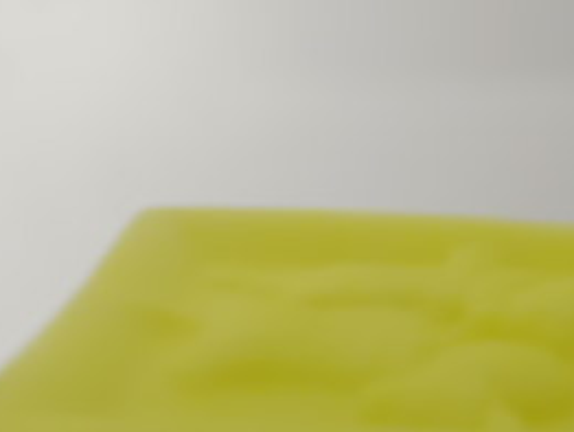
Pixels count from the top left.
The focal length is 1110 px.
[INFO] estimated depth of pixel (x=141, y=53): 32.0 centimetres
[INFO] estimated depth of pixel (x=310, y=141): 32.1 centimetres
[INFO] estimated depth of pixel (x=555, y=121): 31.2 centimetres
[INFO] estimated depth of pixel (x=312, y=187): 32.5 centimetres
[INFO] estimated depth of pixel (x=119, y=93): 32.3 centimetres
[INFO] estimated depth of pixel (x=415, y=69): 31.2 centimetres
